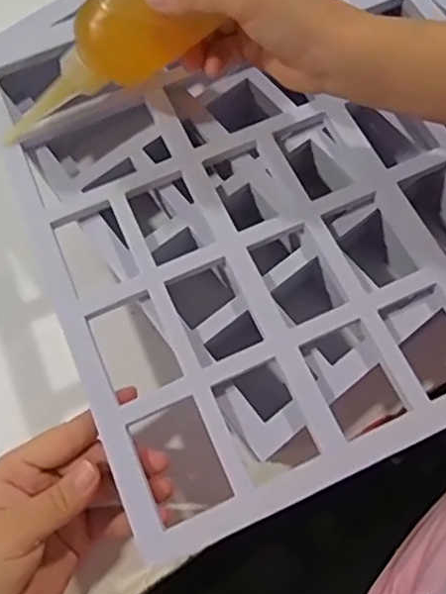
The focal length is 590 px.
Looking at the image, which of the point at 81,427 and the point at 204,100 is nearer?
the point at 81,427

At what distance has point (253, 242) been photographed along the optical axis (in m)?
0.354

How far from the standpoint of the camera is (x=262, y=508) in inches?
12.42

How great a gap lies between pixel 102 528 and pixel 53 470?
48 mm

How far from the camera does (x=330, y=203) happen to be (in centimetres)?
36.4

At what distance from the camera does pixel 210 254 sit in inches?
13.84

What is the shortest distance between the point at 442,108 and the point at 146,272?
0.616 feet

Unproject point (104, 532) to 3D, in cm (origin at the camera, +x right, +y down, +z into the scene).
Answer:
(-7.0, 13.4, 35.8)

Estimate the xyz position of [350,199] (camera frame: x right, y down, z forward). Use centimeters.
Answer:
(7.8, -6.2, 36.5)

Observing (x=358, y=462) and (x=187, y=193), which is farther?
(x=187, y=193)

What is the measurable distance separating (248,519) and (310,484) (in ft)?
0.118

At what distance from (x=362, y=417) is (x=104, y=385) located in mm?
167

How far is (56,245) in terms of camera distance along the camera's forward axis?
0.358 meters

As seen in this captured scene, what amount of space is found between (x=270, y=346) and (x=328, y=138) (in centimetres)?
14.9

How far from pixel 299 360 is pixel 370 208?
0.360 ft

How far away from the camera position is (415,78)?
30.1cm

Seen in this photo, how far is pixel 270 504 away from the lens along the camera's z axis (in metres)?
0.316

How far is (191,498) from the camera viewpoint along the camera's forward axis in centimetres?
38.1

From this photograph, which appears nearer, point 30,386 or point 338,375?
point 338,375

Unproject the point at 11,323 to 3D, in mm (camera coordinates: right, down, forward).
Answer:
(-148, 17, 408)

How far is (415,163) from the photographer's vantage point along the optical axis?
37.1cm
